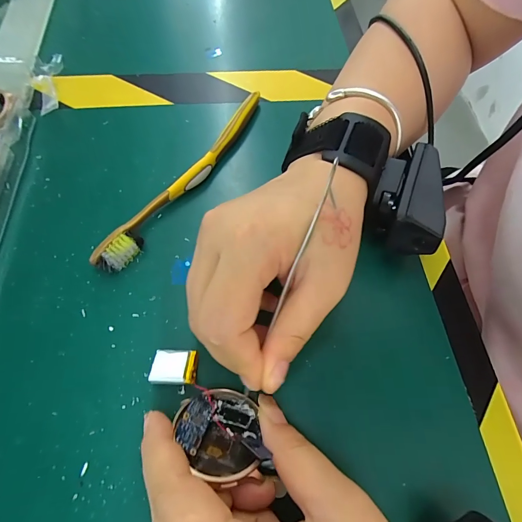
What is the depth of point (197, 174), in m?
0.216
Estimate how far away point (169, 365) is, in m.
0.169
